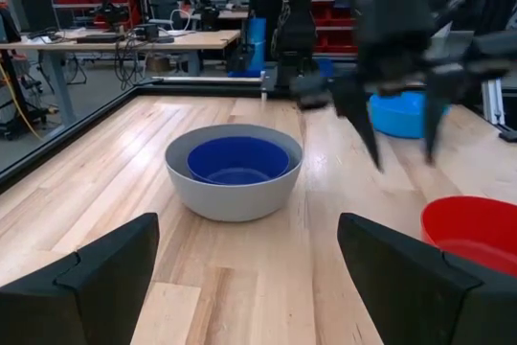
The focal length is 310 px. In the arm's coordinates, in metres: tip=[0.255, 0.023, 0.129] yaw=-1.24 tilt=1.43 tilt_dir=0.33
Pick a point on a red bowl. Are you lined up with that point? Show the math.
Red bowl: at (474, 226)
Going straight down, the gripper lands: below the picture
Error right in the picture ≈ 0.227 m
Error up in the picture ≈ 0.146 m
Picture right, in the arm's axes = (cos(yaw), sin(yaw)) = (cos(-1.24), sin(-1.24)) = (0.325, -0.946)
Picture up, in the arm's axes = (-sin(yaw), cos(yaw)) = (0.946, 0.325)
Move = error right × picture right + error up × picture up = 0.227 × (0.325, -0.946) + 0.146 × (0.946, 0.325) = (0.212, -0.167) m
Goal = tip + move = (0.255, 0.023) + (0.212, -0.167) = (0.467, -0.144) m
Distance to move = √(0.212² + (-0.167)²) = 0.270 m
Lined up (within 0.02 m)? 0.270 ≥ 0.02, so no
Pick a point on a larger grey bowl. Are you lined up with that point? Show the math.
Larger grey bowl: at (244, 202)
Going straight down, the gripper lands: below the picture
Error right in the picture ≈ 0.010 m
Error up in the picture ≈ 0.174 m
Picture right, in the arm's axes = (cos(yaw), sin(yaw)) = (cos(-1.24), sin(-1.24)) = (0.325, -0.946)
Picture up, in the arm's axes = (-sin(yaw), cos(yaw)) = (0.946, 0.325)
Move = error right × picture right + error up × picture up = 0.010 × (0.325, -0.946) + 0.174 × (0.946, 0.325) = (0.168, 0.047) m
Goal = tip + move = (0.255, 0.023) + (0.168, 0.047) = (0.423, 0.070) m
Distance to move = √(0.168² + 0.047²) = 0.174 m
Lined up (within 0.02 m)? 0.174 ≥ 0.02, so no
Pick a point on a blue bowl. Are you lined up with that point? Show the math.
Blue bowl: at (232, 159)
Going straight down, the gripper lands: below the picture
Error right in the picture ≈ 0.000 m
Error up in the picture ≈ 0.274 m
Picture right, in the arm's axes = (cos(yaw), sin(yaw)) = (cos(-1.24), sin(-1.24)) = (0.325, -0.946)
Picture up, in the arm's axes = (-sin(yaw), cos(yaw)) = (0.946, 0.325)
Move = error right × picture right + error up × picture up = 0.000 × (0.325, -0.946) + 0.274 × (0.946, 0.325) = (0.259, 0.089) m
Goal = tip + move = (0.255, 0.023) + (0.259, 0.089) = (0.514, 0.112) m
Distance to move = √(0.259² + 0.089²) = 0.274 m
Lined up (within 0.02 m)? 0.274 ≥ 0.02, so no
